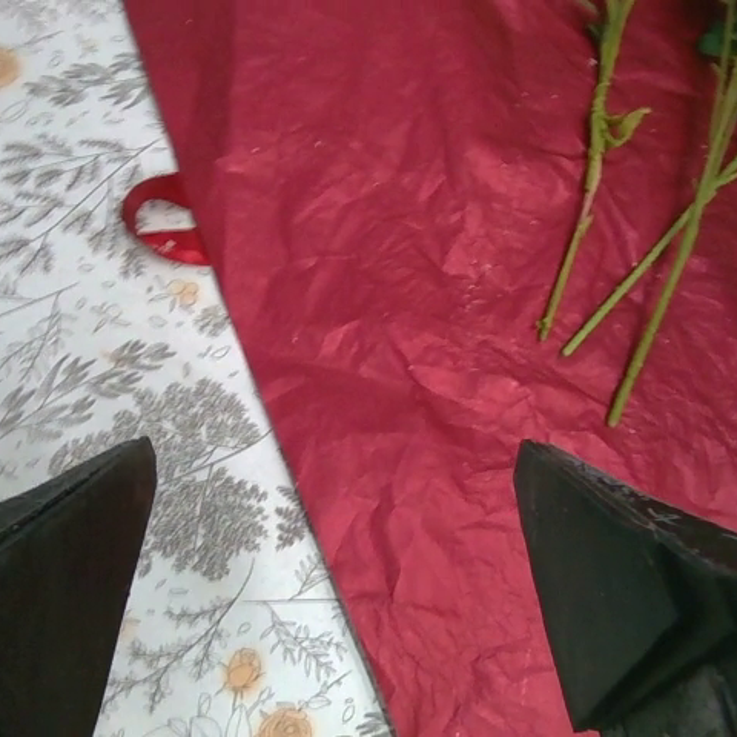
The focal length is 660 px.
Would the ribbon strip at [178, 244] mostly fit inside a crop of the image's left half?

yes

A bar sliding in from the left side of the image would reach which one last, the flower stem at [604, 138] or the ribbon strip at [178, 244]?

the flower stem

If the flower stem at [604, 138] must leave the photo by the nearest side, which way does it travel, left or right?

right

